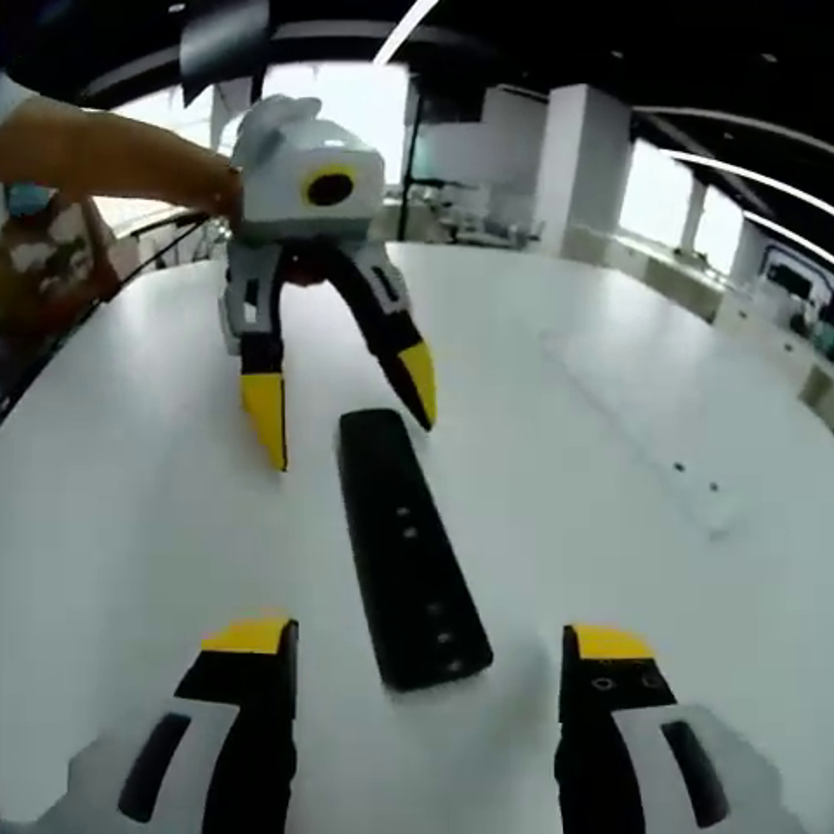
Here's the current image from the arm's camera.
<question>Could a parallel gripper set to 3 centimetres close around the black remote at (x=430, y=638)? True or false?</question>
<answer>false</answer>
